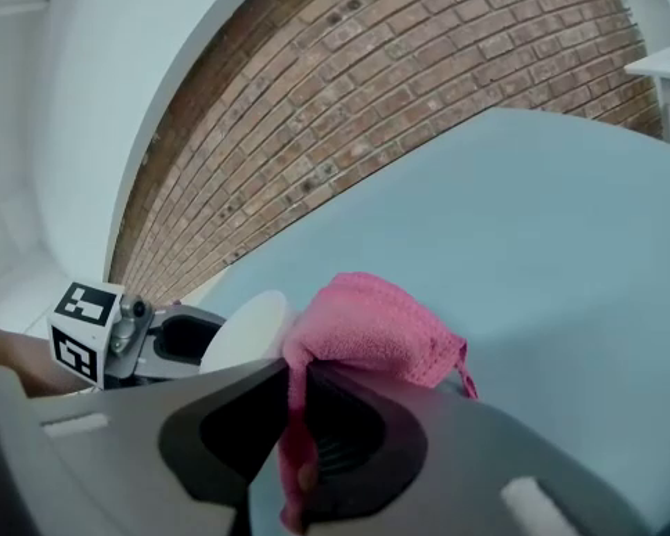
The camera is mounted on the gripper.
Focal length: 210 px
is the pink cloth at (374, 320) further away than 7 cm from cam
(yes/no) Yes
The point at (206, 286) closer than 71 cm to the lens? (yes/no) No
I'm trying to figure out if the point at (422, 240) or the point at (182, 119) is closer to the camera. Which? point at (422, 240)
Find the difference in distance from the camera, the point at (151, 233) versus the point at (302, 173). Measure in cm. 31
